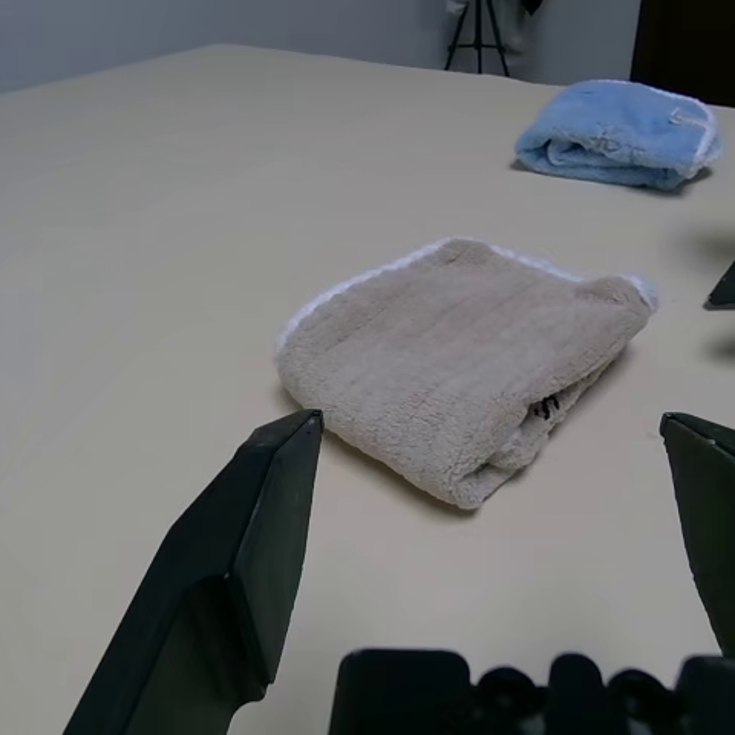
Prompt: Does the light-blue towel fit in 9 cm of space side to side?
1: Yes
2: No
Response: 2

